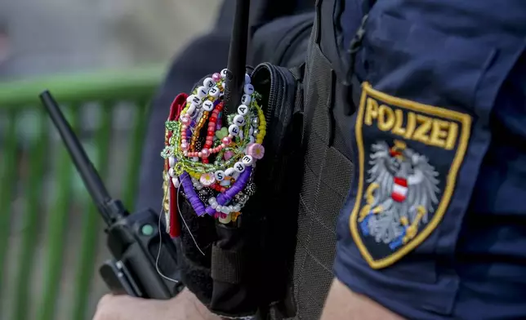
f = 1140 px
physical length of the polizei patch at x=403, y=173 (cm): 8.8
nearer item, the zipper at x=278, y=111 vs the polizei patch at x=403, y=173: polizei patch
